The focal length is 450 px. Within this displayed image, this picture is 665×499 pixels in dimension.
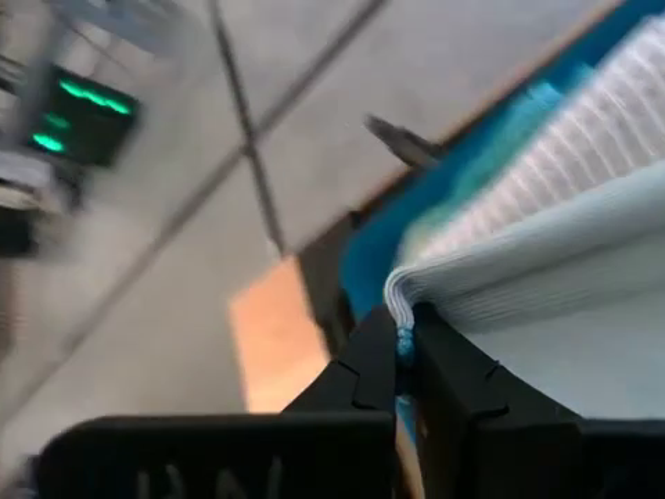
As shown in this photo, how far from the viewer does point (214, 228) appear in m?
2.139

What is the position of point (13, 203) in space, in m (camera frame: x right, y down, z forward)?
(-2.496, -0.363, 3.678)

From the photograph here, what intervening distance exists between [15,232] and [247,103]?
259.2 centimetres

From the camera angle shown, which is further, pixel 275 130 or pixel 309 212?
pixel 275 130

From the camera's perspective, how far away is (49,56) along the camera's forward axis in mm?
2592

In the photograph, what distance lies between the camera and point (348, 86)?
1.638 m

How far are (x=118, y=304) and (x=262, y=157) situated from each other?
143.3 cm

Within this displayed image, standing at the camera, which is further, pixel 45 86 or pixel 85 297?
pixel 85 297

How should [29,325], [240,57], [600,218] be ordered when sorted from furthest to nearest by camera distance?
[29,325] → [240,57] → [600,218]

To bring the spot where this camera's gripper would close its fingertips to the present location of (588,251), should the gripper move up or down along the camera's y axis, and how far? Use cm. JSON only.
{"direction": "up", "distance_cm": 2.0}

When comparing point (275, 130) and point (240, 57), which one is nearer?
point (275, 130)

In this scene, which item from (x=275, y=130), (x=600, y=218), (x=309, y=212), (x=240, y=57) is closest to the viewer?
(x=600, y=218)

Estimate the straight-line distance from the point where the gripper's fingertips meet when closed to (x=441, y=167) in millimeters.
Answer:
172

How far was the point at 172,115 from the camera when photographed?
8.462ft

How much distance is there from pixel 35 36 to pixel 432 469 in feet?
10.667

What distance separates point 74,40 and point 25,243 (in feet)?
5.647

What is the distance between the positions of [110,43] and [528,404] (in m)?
3.312

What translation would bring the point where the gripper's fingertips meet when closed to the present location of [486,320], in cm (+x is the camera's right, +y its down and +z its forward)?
(2.1, -0.2, 0.2)

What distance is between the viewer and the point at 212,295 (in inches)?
81.66

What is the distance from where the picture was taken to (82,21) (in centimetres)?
257.6

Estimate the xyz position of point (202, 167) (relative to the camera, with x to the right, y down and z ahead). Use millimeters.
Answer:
(-638, -409, 2280)

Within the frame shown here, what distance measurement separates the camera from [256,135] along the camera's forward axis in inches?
78.63

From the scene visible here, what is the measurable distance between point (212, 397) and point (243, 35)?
5.515ft

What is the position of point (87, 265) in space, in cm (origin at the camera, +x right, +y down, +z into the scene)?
(-163.8, 10.8, 312.4)

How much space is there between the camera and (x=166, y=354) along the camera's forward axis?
2281mm

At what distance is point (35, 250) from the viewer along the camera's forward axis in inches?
148.33

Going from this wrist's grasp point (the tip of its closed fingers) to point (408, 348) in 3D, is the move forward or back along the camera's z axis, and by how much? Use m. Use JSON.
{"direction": "back", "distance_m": 0.020}
